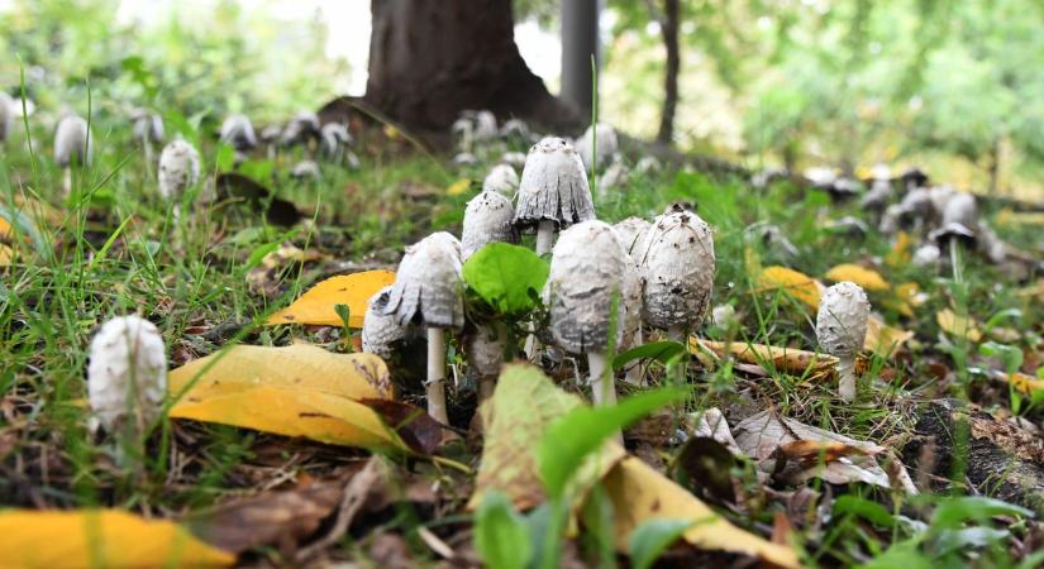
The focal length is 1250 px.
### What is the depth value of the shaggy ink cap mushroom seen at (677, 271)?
69.8 cm.

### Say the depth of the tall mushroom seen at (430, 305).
60.3 cm.

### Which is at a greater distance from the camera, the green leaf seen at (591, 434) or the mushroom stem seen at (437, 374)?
The mushroom stem.

